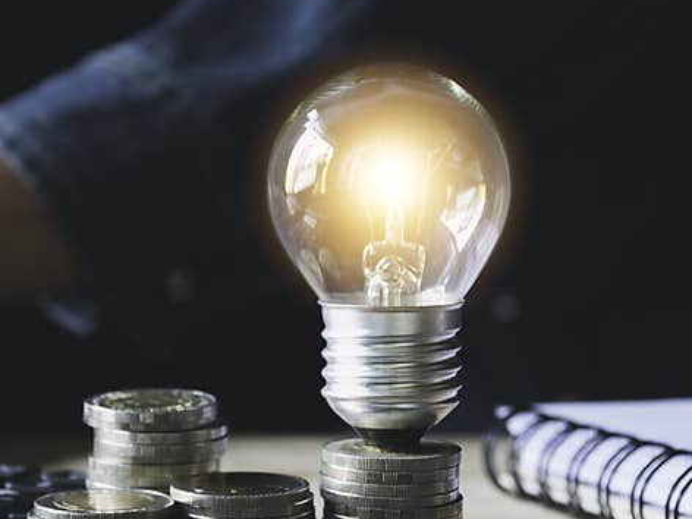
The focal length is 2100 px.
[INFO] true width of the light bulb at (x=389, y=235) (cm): 4.3
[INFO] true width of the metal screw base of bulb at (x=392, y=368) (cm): 2.6
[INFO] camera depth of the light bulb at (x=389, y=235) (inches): 16.0
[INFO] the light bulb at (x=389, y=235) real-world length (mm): 73
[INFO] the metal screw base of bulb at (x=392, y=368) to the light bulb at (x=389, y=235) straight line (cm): 3.8
